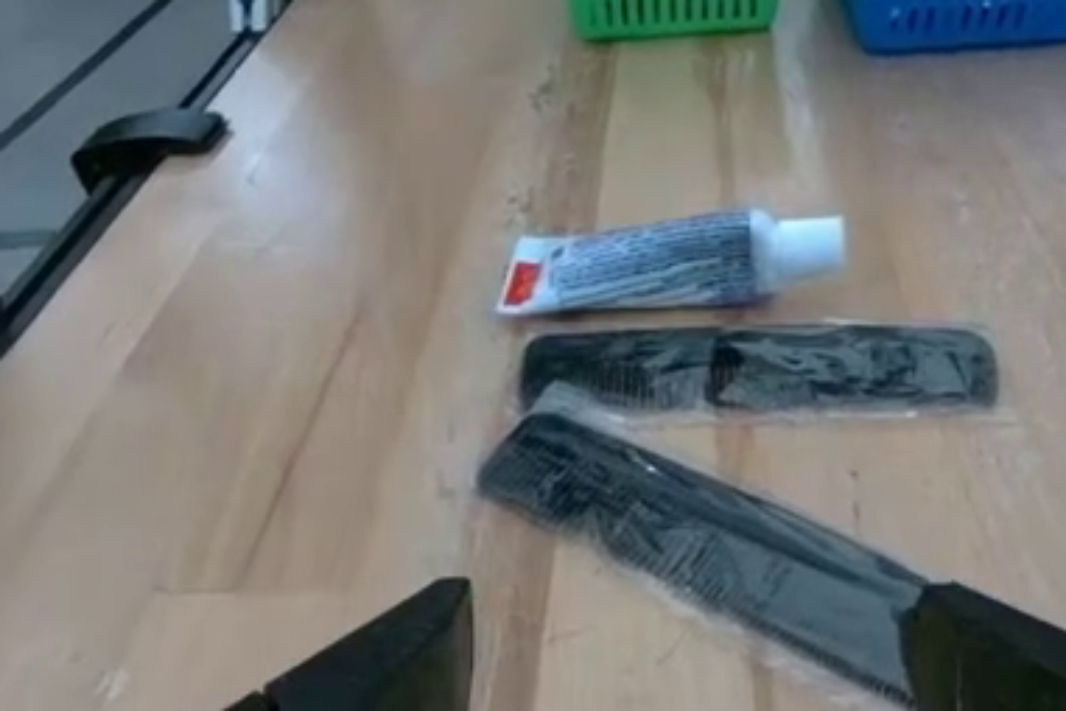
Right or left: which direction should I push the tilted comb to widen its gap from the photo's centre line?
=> Right.
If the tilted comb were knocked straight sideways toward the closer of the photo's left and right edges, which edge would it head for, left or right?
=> Right.
